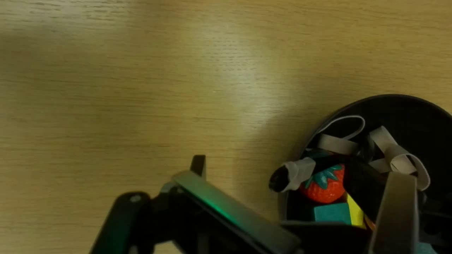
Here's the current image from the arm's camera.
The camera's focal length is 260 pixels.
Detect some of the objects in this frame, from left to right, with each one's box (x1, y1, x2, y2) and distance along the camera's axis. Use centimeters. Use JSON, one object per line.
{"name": "black bowl", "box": [278, 95, 452, 242], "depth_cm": 22.1}
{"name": "red toy strawberry", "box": [299, 164, 345, 204], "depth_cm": 20.7}
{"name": "teal block", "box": [314, 203, 351, 225], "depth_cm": 21.9}
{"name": "white ribbon", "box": [317, 115, 430, 190], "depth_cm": 23.2}

